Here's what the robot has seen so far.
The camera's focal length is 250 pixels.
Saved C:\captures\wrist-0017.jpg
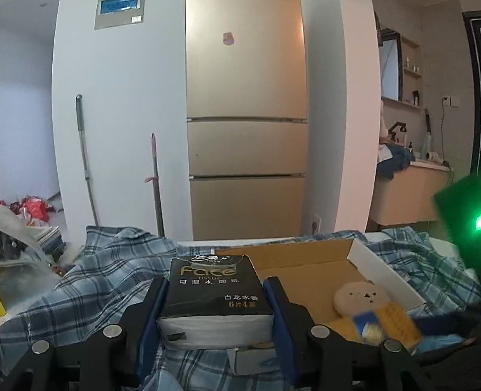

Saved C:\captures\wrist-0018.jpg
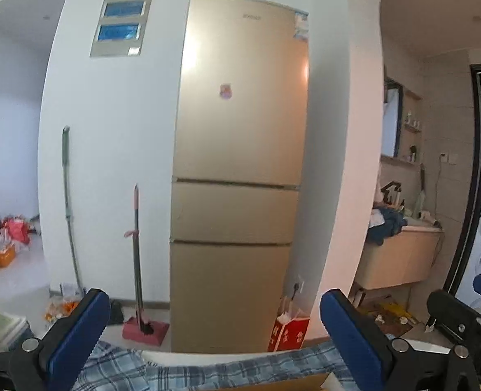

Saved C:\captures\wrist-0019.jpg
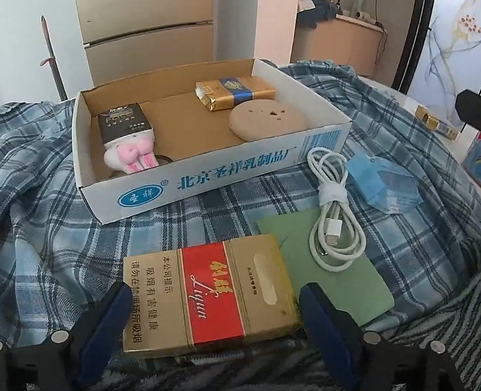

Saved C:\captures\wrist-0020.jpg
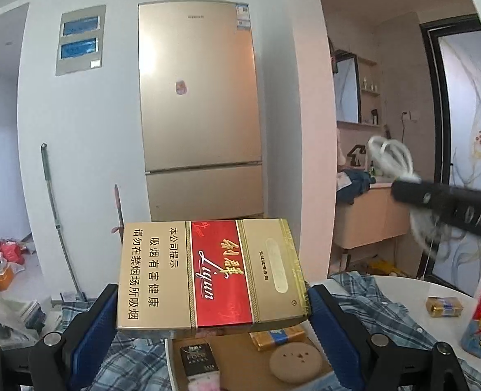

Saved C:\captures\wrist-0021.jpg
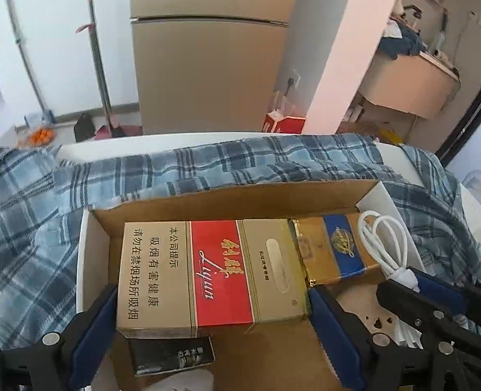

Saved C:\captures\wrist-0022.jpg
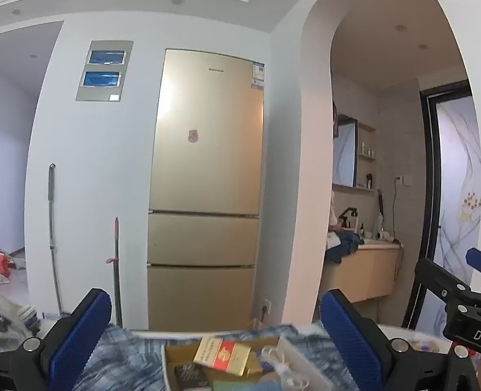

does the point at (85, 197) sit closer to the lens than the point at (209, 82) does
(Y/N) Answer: N.
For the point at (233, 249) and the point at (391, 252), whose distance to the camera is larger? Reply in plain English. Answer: The point at (391, 252) is more distant.
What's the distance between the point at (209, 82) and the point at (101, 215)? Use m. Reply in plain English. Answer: Straight line: 1.062 m.
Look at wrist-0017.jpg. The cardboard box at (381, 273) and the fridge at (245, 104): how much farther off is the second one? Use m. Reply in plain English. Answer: By about 0.703 m.
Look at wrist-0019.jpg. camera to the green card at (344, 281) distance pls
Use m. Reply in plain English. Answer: About 0.143 m from the camera.
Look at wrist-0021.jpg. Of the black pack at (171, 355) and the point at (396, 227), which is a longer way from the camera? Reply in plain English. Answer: My answer is the point at (396, 227).
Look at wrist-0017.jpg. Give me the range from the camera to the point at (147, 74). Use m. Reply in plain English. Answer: The depth is 1.359 m.
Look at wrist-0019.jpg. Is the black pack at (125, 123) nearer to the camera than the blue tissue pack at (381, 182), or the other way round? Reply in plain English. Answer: The blue tissue pack is in front.
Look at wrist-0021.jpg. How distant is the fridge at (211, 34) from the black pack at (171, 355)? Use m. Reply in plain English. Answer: Straight line: 0.864 m.
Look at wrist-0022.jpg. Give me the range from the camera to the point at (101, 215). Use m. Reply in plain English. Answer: Looks like 1.465 m.
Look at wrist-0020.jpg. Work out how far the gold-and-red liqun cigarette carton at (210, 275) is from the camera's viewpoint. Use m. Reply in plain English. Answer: The gold-and-red liqun cigarette carton at (210, 275) sits about 0.109 m away.
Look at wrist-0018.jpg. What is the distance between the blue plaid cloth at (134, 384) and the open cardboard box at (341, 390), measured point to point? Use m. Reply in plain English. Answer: My estimate is 0.324 m.
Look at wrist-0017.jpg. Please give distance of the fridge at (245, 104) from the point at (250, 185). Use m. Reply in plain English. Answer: Roughly 0.358 m.
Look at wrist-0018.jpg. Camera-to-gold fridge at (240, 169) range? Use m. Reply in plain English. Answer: Its depth is about 0.991 m.
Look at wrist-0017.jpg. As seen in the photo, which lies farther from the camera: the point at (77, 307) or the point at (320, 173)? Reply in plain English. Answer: The more distant is the point at (320, 173).
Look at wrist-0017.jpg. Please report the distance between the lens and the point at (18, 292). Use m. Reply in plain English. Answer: The camera is 0.211 m from the point at (18, 292).
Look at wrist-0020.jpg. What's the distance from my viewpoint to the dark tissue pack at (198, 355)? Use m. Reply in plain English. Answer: Its depth is about 0.324 m.
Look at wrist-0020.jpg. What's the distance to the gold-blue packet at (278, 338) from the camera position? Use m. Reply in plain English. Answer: 0.371 m from the camera.
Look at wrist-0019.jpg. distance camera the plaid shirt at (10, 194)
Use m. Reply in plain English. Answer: Maybe 0.148 m.
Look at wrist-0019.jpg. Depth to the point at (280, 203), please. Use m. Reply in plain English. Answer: 0.198 m or so.
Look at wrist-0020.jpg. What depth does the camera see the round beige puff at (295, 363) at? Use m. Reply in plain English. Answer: That's 0.316 m.
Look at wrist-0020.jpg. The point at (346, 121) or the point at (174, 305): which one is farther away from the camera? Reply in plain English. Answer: The point at (346, 121), I'd say.
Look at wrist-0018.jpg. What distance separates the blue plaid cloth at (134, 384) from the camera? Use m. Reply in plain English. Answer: The depth is 0.283 m.
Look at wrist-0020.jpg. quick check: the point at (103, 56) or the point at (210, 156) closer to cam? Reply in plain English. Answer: Should be the point at (210, 156).
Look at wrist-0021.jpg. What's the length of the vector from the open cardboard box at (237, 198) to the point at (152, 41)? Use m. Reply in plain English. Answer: Approximately 0.765 m.
